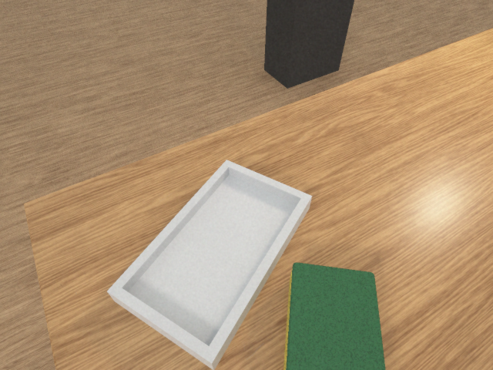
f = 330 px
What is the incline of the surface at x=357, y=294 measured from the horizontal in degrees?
0 degrees.

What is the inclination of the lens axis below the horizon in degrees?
48 degrees.

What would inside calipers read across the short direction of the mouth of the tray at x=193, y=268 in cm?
8.8 cm.

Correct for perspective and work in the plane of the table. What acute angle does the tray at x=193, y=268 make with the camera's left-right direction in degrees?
59 degrees.

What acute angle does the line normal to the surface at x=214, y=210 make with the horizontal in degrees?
90 degrees.

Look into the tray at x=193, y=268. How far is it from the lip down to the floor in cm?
1.3 cm.

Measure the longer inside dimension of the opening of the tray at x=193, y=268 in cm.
16.4 cm.

